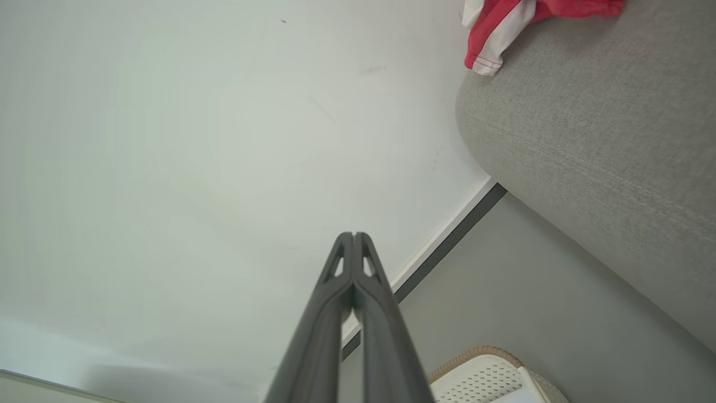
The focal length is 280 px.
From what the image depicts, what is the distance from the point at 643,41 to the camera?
16.5 cm

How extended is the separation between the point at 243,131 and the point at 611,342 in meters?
0.70

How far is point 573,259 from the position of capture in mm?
468

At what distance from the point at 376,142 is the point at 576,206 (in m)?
0.40

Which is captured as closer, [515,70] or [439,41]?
[515,70]

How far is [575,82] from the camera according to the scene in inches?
8.26

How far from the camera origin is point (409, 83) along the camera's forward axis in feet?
1.69

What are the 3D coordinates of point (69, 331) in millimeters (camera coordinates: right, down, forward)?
(-816, 319, 739)

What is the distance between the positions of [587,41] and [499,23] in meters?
0.09

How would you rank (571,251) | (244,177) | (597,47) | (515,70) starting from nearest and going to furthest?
(597,47) → (515,70) → (571,251) → (244,177)

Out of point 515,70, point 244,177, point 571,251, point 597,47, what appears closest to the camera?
point 597,47

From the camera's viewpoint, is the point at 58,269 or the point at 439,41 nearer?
the point at 439,41

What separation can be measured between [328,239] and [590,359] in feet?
1.76

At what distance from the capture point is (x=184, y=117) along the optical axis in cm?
50.5

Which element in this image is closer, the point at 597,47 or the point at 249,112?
the point at 597,47

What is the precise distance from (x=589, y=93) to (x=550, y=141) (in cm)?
4.4

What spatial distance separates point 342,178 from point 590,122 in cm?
45.3

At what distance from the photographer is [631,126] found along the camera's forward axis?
0.17 m

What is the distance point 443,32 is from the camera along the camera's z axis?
0.48 meters

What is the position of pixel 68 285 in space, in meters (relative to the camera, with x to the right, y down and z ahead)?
(-0.726, 0.165, 0.662)

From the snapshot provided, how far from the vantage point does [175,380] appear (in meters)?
0.91

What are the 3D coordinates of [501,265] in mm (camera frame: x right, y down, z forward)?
(322, 96, 587)

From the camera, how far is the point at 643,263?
0.600ft
